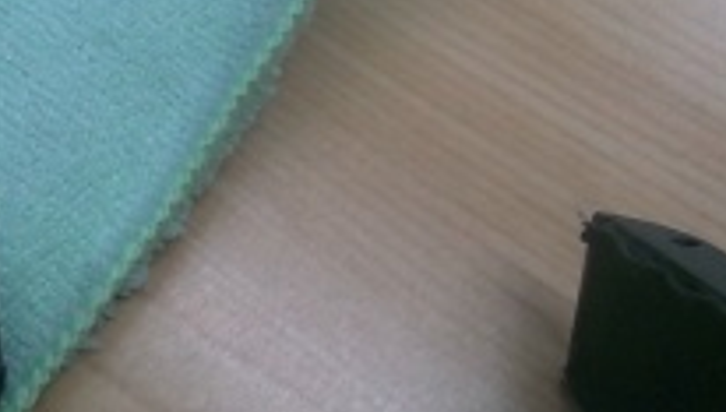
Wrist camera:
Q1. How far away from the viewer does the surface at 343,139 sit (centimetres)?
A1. 12.0cm

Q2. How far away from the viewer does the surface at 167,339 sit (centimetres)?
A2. 10.2cm

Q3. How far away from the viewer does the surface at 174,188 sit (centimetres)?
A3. 10.9cm

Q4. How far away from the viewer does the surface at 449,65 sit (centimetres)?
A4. 13.0cm

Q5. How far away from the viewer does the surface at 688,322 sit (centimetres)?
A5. 7.7cm

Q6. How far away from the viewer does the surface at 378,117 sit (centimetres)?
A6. 12.3cm

